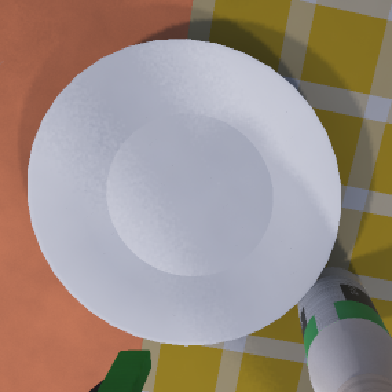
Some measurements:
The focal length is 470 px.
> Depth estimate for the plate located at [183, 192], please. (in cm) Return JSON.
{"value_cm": 29.4}
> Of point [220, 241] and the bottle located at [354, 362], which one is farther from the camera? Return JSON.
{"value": "point [220, 241]"}
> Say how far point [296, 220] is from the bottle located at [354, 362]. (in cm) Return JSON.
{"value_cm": 10.2}
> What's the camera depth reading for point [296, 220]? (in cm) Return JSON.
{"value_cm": 28.1}
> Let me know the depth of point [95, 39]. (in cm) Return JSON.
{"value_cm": 28.7}
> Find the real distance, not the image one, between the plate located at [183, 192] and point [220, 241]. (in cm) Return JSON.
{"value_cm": 3.9}
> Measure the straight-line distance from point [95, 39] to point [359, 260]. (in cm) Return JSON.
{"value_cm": 20.8}
